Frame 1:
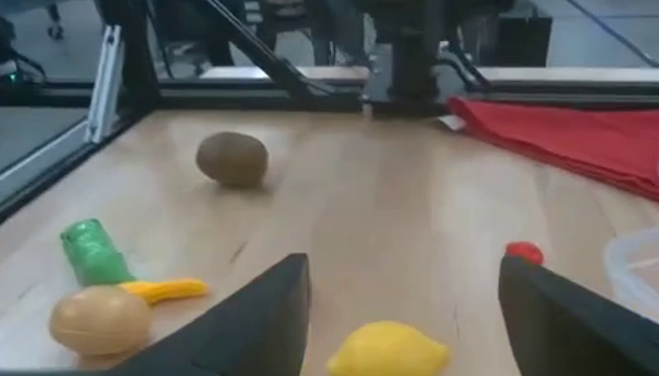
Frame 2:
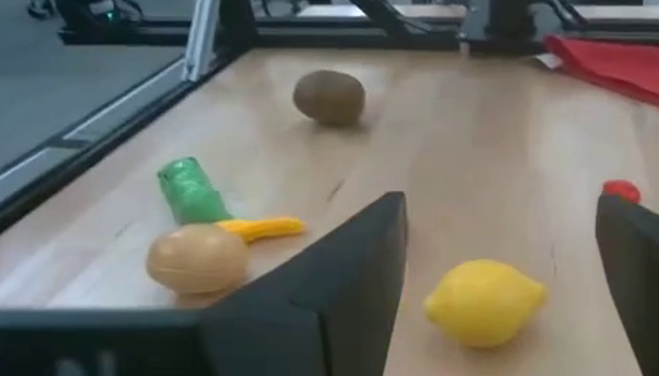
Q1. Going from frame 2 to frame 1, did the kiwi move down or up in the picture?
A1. Down.

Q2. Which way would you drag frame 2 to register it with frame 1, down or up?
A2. Down.

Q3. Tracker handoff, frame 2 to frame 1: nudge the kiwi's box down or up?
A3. Down.

